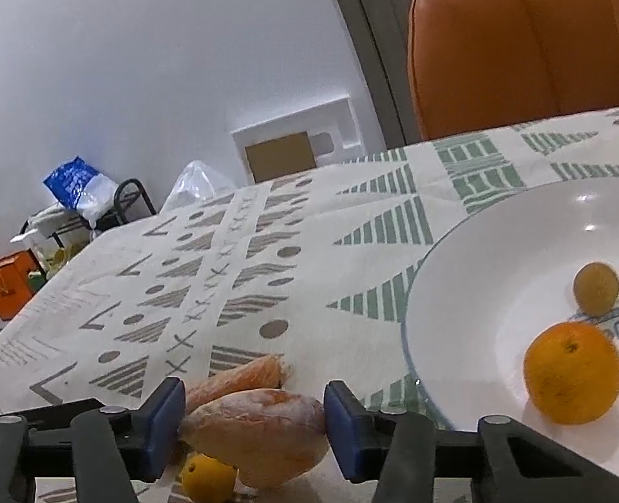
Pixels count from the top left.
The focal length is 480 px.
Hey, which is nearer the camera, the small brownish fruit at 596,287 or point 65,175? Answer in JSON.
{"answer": "small brownish fruit at 596,287"}
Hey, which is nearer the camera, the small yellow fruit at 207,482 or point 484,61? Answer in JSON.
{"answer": "small yellow fruit at 207,482"}
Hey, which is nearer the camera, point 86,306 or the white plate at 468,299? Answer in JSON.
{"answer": "white plate at 468,299"}
